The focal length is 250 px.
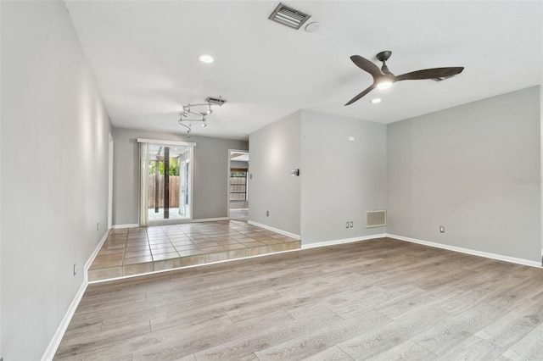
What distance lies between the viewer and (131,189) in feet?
20.2

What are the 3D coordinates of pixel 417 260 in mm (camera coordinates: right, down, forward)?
(2265, 1241, 3848)

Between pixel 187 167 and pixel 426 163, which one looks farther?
pixel 187 167

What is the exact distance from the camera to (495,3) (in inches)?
76.7

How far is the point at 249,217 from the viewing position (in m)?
6.54

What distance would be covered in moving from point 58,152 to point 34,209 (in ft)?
1.97

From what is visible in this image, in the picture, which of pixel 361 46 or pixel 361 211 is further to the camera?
pixel 361 211

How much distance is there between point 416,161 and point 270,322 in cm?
447

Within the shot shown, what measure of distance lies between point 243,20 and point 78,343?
9.31 ft

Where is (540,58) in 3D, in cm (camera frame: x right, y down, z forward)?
(303, -137, 280)

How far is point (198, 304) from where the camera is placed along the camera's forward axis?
2.40m

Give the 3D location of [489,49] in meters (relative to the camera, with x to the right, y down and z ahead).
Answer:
(2.26, -1.36, 2.58)

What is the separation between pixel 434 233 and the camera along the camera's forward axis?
4.72 meters

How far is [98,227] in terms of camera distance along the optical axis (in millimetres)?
3844

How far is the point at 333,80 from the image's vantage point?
3387 mm

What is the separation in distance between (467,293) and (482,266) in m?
1.25

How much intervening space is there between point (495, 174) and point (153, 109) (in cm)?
594

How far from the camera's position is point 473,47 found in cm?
253

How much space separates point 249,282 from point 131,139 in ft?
16.6

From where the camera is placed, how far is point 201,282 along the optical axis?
2936 mm

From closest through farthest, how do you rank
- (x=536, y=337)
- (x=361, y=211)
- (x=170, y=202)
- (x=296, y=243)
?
(x=536, y=337)
(x=296, y=243)
(x=361, y=211)
(x=170, y=202)

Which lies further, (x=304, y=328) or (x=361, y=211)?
(x=361, y=211)

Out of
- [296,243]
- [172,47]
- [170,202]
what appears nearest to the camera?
[172,47]
